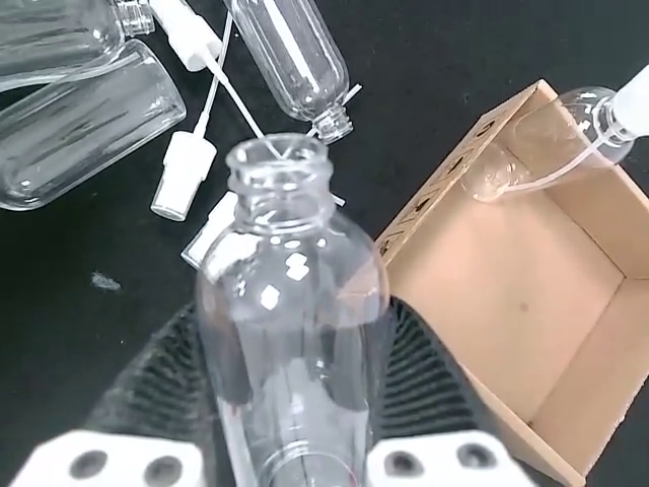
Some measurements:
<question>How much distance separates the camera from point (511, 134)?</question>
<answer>28.1 centimeters</answer>
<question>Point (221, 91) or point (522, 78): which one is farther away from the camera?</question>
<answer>point (522, 78)</answer>
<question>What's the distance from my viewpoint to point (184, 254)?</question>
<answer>24.3 centimeters</answer>
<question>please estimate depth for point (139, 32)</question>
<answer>24.3 centimeters</answer>
